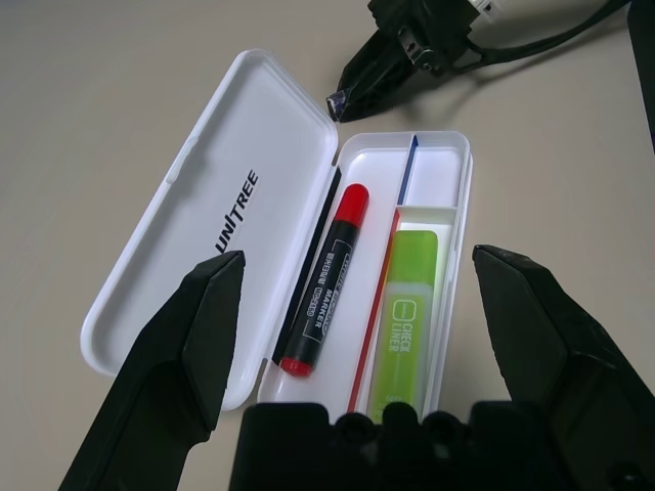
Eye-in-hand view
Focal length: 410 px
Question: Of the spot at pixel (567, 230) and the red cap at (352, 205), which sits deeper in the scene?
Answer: the red cap at (352, 205)

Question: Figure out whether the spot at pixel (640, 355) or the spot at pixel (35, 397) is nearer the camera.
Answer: the spot at pixel (640, 355)

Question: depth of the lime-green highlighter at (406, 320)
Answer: about 0.204 m

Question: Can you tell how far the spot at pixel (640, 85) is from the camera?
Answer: about 0.257 m

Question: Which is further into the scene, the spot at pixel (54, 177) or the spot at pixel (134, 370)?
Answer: the spot at pixel (54, 177)

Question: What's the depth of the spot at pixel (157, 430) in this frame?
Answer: about 0.075 m

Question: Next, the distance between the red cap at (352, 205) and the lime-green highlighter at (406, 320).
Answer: about 0.084 m

